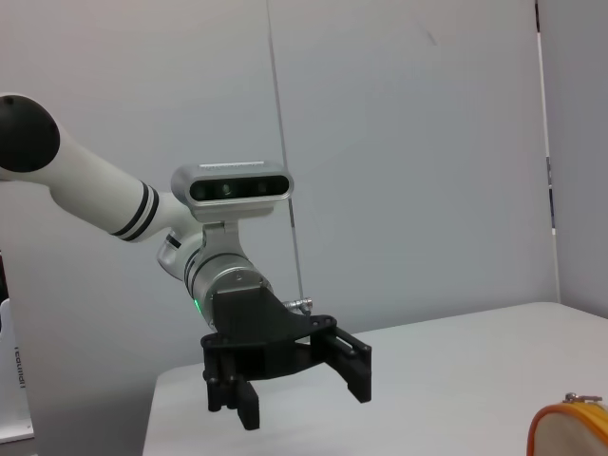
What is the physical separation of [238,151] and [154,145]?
0.119 m

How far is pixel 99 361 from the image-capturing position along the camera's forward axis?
2.750 ft

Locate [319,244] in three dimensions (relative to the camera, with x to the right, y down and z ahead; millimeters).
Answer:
(14, 23, 877)

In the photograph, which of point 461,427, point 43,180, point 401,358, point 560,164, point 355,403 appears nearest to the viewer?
point 43,180

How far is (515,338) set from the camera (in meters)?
0.774

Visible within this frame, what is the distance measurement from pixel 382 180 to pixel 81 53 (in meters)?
0.462

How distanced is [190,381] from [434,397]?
32.8 centimetres

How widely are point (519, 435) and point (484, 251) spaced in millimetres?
421

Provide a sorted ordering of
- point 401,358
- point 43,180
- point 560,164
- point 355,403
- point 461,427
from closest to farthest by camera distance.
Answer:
point 43,180 → point 461,427 → point 355,403 → point 401,358 → point 560,164

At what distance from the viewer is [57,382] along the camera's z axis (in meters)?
0.833

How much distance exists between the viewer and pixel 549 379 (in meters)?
0.640

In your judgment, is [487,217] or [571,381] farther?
[487,217]

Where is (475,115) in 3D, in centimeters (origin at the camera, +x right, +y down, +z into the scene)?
(25.4, -17.5, 89.0)

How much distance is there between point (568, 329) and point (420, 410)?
11.93 inches

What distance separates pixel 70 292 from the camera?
822mm

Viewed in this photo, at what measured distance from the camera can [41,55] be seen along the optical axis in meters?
0.783

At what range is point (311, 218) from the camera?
870 millimetres

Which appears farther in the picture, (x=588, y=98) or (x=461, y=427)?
(x=588, y=98)

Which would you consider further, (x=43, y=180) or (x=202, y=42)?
(x=202, y=42)

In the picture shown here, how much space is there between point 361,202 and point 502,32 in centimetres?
33.4

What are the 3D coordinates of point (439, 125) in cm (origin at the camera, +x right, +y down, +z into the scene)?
(19.7, -15.9, 88.4)

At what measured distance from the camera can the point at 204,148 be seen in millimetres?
831

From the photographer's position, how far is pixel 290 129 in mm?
848
